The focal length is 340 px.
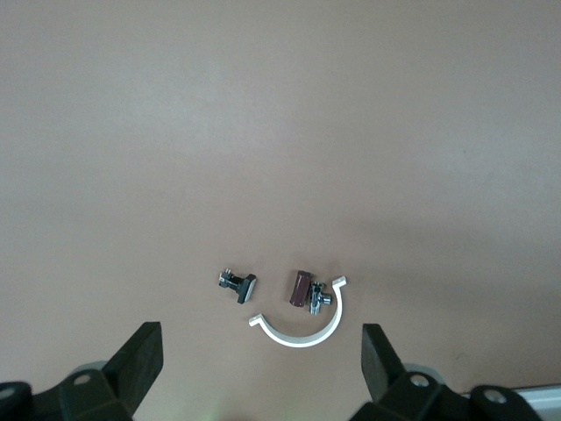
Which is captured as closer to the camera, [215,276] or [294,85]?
[294,85]

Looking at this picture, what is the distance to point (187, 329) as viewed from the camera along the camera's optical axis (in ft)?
2.196

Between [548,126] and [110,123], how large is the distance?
0.765 m

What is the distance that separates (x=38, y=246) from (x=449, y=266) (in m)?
0.787

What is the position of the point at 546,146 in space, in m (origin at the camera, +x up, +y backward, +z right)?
(0.115, -0.576, 0.450)

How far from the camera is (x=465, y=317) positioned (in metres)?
0.631

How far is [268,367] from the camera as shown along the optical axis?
0.671 m

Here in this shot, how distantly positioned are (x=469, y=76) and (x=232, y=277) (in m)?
0.541

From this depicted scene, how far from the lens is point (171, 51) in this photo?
0.589 metres

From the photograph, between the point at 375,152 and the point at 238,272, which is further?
the point at 238,272

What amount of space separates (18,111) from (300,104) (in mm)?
519

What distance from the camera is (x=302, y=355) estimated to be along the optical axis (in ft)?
2.174

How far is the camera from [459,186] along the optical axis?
0.595 meters

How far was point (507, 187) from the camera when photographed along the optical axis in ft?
1.936

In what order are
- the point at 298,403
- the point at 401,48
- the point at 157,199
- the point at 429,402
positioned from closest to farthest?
the point at 429,402
the point at 401,48
the point at 157,199
the point at 298,403

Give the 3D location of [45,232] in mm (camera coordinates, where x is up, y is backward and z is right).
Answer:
(-36, -656, -464)

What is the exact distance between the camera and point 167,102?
0.603 meters
